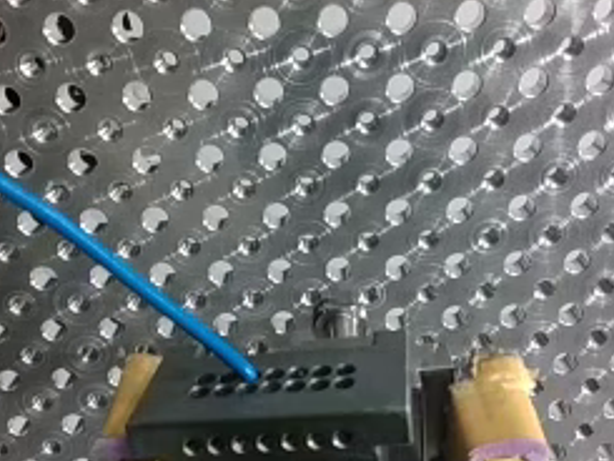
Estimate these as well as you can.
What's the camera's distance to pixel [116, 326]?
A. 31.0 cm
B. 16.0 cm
A
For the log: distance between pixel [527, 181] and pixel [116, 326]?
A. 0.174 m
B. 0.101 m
A
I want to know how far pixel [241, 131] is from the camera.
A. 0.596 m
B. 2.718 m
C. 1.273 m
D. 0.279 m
D
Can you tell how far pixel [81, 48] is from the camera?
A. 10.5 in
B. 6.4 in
A
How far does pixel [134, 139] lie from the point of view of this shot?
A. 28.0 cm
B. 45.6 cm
A
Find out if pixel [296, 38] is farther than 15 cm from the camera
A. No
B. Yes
B
